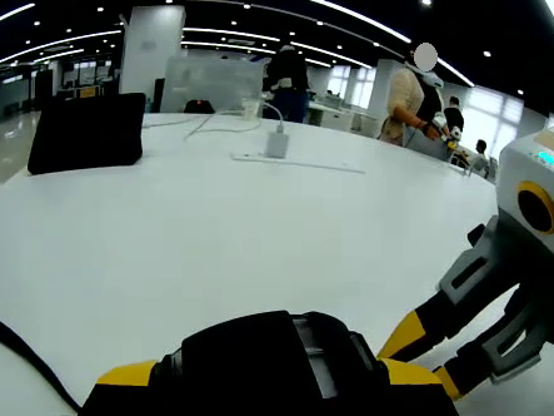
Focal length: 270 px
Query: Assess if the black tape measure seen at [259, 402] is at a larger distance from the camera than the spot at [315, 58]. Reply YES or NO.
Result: NO
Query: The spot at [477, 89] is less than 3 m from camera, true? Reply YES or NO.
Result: NO
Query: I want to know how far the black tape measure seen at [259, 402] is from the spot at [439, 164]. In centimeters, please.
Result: 147.7
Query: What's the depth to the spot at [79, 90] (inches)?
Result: 164.5
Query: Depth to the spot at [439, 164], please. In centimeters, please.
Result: 121.3
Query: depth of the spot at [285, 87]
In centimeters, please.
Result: 276.5
